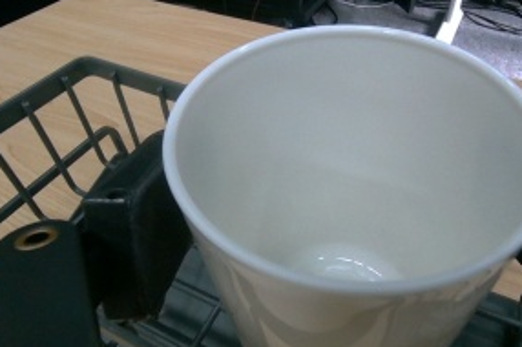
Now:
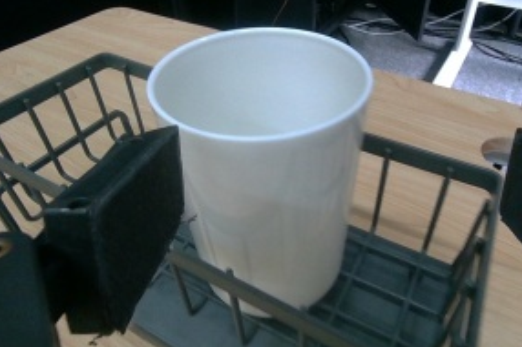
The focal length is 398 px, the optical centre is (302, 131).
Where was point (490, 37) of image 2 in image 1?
[479, 6]
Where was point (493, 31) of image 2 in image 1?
[484, 0]
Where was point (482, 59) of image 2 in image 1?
[474, 29]
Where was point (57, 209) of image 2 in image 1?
on the gripper
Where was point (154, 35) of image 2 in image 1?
[137, 21]
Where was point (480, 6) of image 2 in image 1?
out of view
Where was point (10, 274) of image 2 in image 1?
on the gripper
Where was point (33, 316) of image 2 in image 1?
on the gripper
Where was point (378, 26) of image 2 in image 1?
out of view
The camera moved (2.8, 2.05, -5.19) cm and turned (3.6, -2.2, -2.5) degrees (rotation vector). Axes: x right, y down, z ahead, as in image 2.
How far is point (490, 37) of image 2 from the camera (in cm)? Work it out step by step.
Match in image 1: (479, 6)
Lens distortion: small
With the camera's turn undone = (479, 6) rotated by (-3.6, 2.2, 2.5) degrees = (499, 39)
Shift in x = 499 − 490 = 9 px, too small to triangulate
Depth by eye ≈ 191.2 cm
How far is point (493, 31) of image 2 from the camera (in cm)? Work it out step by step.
Match in image 1: (484, 0)
Lens distortion: small
With the camera's turn undone = (484, 0) rotated by (-3.6, 2.2, 2.5) degrees = (504, 33)
Shift in x = 504 − 493 = 11 px
Pixels from centre = 504 − 302 = 202 px
Depth = (focal length × move right − pixels from centre × move ahead) / shift = (398 × 2.8 − 202 × (-5.19)) / 11 = (1114.4 − (-1048.38)) / 11 = 2162.78 / 11 = 196.6 cm
